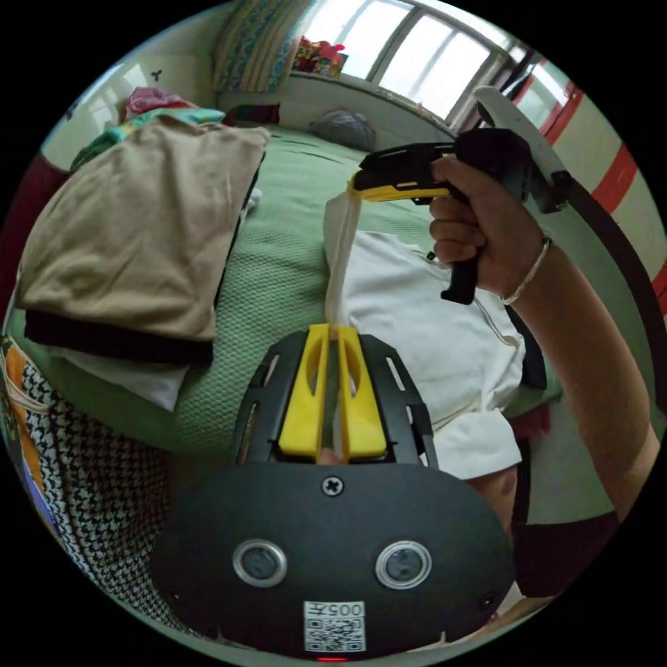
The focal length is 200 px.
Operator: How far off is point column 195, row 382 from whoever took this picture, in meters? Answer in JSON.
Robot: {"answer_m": 0.210}
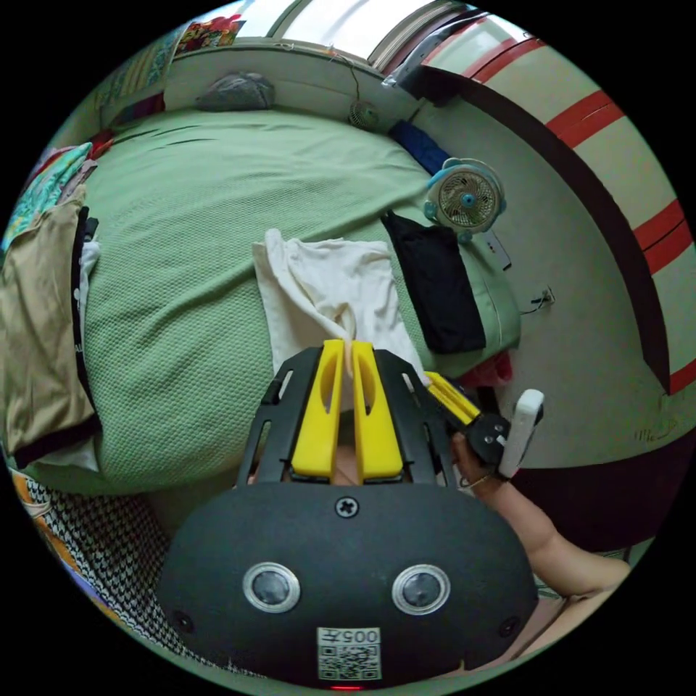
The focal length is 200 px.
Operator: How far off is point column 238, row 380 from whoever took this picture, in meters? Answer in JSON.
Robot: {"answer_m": 0.292}
